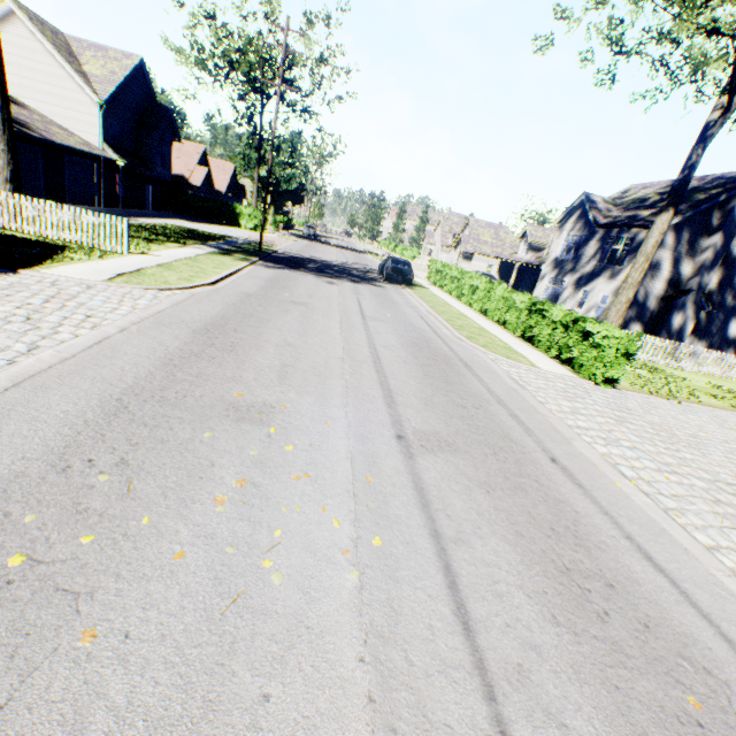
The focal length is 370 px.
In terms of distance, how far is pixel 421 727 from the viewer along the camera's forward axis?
7.71 feet

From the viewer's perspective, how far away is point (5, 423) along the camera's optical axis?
4020 millimetres

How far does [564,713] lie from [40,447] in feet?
17.0

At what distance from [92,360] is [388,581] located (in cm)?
551

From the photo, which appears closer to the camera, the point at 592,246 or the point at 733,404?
the point at 733,404

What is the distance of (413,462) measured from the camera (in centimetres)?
515

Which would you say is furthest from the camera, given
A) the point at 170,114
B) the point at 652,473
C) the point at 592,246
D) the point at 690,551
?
the point at 170,114

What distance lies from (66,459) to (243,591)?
7.89 ft

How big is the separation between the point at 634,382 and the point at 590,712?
44.1 ft

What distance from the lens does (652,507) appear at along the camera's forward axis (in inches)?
215

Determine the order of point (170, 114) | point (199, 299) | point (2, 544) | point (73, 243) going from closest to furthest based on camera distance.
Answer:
point (2, 544) < point (199, 299) < point (73, 243) < point (170, 114)

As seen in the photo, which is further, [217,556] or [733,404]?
[733,404]

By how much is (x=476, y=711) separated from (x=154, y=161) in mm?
40605

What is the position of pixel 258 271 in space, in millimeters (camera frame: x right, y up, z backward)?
(-5069, 4432, -16984)

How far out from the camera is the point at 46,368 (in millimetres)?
5230

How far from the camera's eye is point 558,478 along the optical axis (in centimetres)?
563

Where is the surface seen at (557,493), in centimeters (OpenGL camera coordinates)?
(269, -179, -523)

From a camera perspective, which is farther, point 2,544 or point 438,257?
point 438,257

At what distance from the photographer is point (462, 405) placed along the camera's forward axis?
751 cm

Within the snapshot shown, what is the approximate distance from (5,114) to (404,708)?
2006cm

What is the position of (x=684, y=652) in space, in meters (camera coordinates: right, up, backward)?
(2.82, -2.54, -3.28)

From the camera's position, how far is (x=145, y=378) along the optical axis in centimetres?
561

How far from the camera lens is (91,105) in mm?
25438
